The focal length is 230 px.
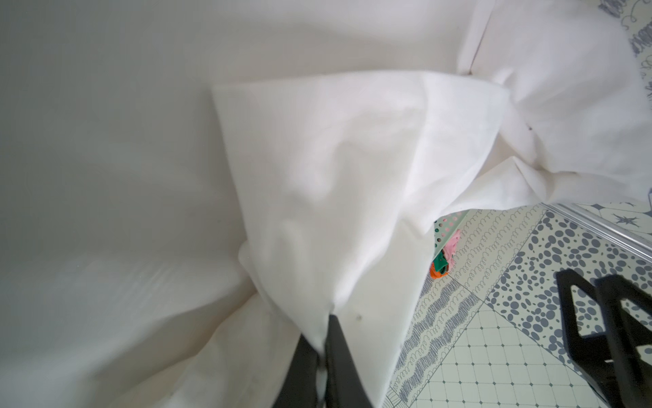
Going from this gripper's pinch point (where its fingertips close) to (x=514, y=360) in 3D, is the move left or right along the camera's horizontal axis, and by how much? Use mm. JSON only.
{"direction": "right", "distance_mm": 502}

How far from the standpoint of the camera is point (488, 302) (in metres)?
0.65

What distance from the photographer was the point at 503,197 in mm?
210

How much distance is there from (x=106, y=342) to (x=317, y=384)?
0.07 meters

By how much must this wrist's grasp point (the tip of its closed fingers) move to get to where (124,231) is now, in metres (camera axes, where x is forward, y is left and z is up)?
(-0.038, 0.049, 0.043)

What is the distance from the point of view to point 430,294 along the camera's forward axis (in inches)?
27.42

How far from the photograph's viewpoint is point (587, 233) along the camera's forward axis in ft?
2.04

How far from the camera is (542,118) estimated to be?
0.16 m

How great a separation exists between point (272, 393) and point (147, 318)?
62 mm

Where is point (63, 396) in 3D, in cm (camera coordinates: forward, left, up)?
(7.2, 8.1, -5.8)

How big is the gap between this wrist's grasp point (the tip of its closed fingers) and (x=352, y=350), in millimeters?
45

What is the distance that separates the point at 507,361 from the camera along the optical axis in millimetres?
598

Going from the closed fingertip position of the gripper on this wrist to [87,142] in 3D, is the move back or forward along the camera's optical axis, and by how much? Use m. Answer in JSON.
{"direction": "back", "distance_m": 0.053}

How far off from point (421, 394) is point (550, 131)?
2.424 feet

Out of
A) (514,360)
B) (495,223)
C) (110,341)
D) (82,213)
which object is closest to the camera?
(82,213)

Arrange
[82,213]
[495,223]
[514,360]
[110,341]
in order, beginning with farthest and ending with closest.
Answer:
[495,223] → [514,360] → [110,341] → [82,213]

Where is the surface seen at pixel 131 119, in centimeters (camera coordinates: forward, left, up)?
(4.5, 3.8, 1.5)

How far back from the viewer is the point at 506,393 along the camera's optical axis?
22.86 inches

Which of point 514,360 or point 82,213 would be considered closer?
point 82,213

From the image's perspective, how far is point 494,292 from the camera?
647 mm

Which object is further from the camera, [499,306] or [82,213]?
[499,306]

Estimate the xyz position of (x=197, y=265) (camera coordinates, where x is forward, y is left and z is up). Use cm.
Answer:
(8.4, 4.6, -2.3)

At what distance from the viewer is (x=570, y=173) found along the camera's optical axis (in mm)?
191

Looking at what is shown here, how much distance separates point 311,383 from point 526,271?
0.83 metres

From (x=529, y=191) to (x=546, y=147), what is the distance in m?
0.05

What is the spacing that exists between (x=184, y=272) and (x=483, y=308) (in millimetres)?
803
